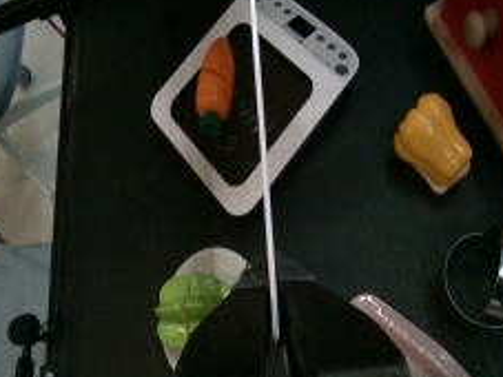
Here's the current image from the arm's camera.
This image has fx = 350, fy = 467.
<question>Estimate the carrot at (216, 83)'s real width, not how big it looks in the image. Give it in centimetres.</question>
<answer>3.1cm</answer>
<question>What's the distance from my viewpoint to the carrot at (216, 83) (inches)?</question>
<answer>12.0in</answer>
